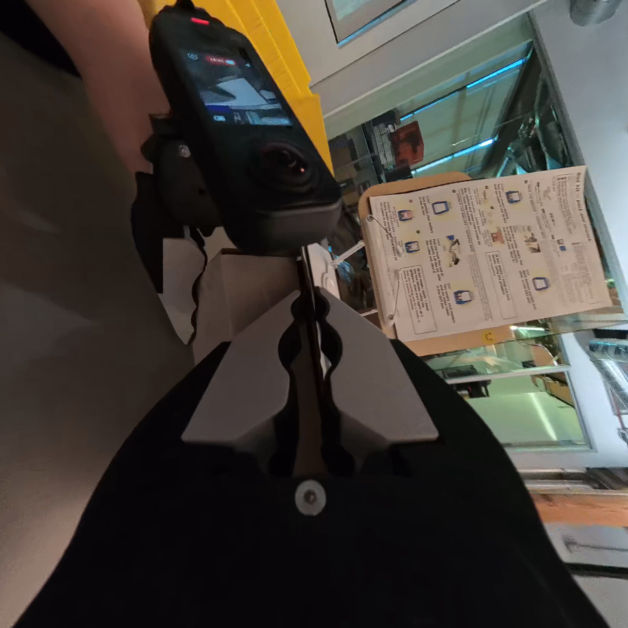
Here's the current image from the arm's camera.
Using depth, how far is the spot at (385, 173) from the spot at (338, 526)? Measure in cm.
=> Around 432.1 centimeters, point to point.
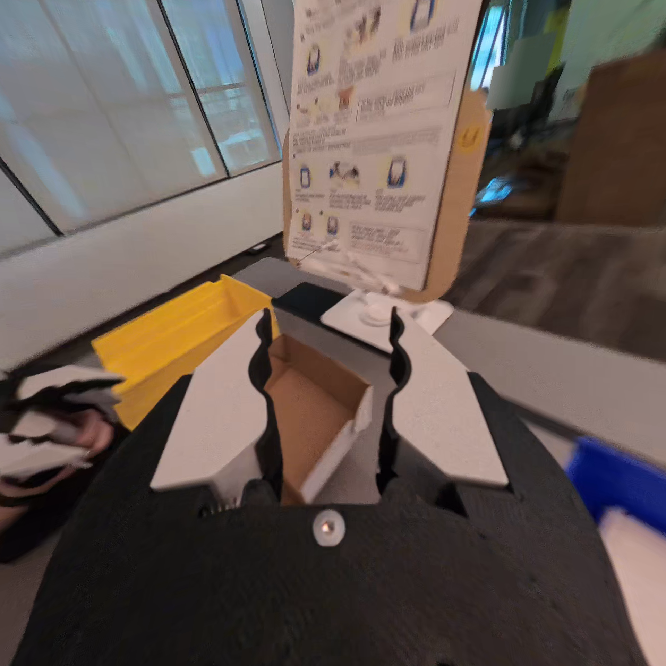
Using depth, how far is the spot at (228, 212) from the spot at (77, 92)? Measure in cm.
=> Around 127.3 centimeters, point to point.
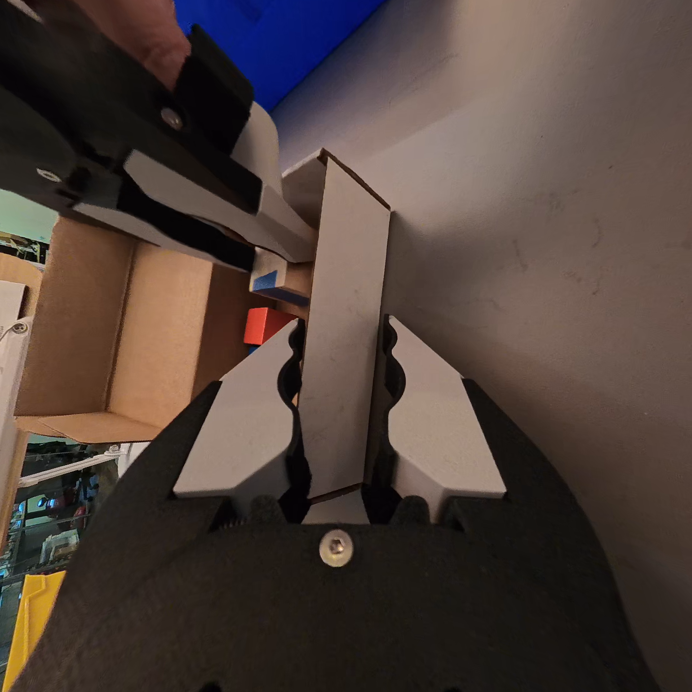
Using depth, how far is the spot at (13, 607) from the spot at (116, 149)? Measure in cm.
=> Around 511.0 centimeters, point to point.
